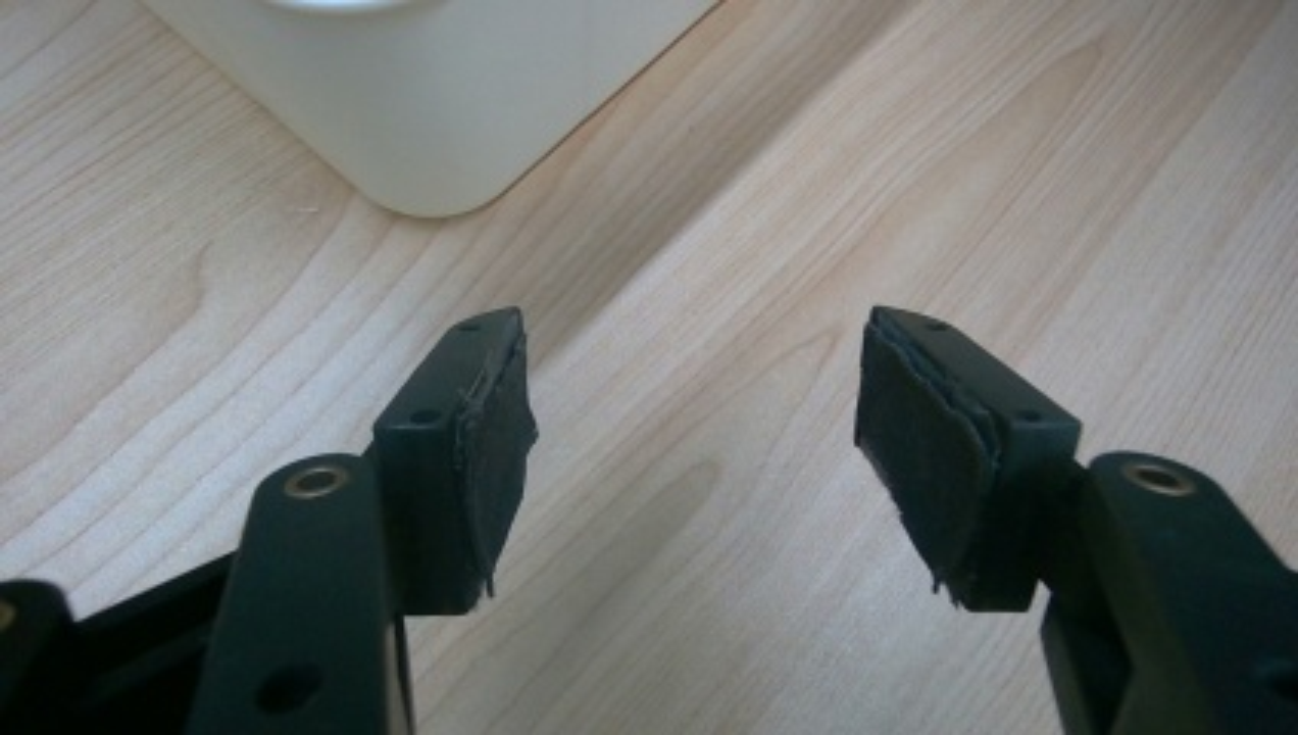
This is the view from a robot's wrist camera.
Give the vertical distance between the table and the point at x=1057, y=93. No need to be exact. Around 0 centimeters.
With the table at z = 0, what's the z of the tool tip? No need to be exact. Around 5 centimeters.
